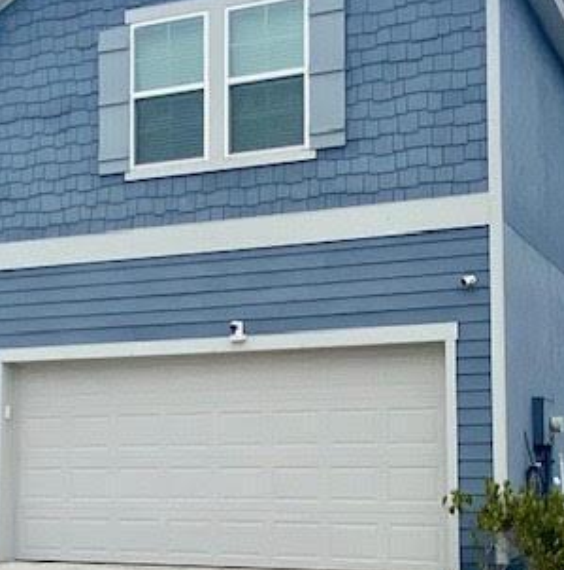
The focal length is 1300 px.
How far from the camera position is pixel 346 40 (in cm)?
1154

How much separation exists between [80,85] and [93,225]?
1431mm

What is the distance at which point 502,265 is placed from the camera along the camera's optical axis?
10.9 meters

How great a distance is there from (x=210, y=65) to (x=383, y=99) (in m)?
1.81

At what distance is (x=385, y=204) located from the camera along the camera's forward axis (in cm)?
1130

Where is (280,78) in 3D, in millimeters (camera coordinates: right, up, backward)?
(-17, 1898, -11862)

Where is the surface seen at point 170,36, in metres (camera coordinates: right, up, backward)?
(-1.08, 2.40, -12.45)

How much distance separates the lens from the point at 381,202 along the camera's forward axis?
37.1ft

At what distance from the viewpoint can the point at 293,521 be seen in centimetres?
1168

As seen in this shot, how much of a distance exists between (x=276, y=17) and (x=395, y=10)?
3.84ft

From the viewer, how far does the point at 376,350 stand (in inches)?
451

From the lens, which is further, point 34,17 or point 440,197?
point 34,17

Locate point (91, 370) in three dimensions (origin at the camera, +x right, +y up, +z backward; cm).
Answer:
(-187, -84, -1276)

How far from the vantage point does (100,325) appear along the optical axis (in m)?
12.6

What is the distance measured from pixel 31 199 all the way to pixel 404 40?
4173 mm

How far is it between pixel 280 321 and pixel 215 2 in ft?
10.2

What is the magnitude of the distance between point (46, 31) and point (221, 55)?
213 cm

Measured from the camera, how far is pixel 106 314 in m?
12.5

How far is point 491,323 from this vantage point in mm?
10832

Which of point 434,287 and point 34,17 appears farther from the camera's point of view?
point 34,17
